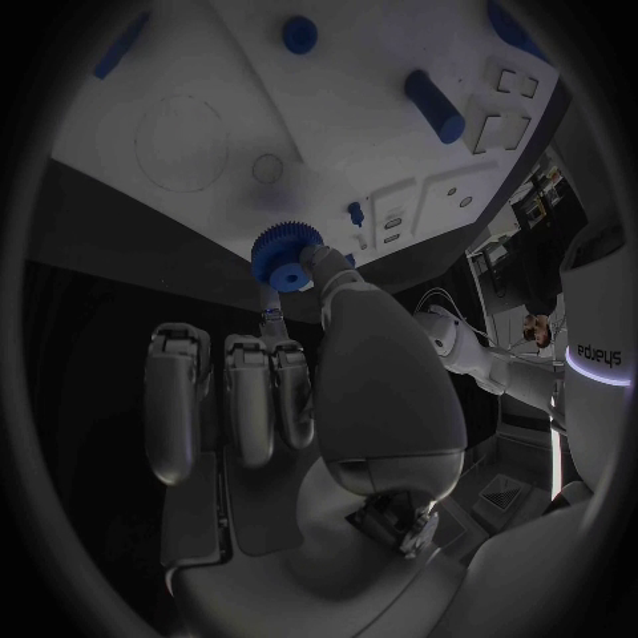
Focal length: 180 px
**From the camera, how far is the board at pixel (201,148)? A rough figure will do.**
8 centimeters

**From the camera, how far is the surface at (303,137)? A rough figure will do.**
9 centimeters

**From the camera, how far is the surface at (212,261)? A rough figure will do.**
19 centimeters

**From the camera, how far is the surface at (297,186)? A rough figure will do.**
14 centimeters

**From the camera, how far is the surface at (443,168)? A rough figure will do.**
13 centimeters

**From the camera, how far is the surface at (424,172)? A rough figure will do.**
14 centimeters

